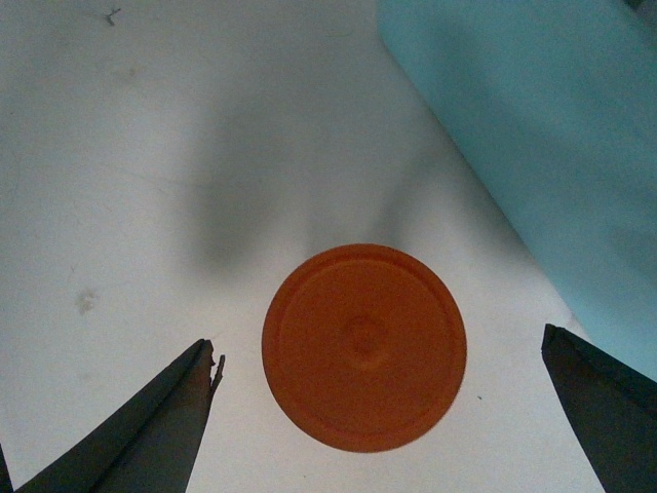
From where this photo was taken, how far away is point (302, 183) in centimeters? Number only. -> 18.6
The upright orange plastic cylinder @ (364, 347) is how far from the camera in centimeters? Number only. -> 9.3
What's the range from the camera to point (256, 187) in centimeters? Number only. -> 18.5
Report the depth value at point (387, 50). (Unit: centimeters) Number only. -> 20.2
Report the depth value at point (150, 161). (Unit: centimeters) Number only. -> 18.9
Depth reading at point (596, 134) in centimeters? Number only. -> 10.1
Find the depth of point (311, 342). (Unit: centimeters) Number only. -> 9.5
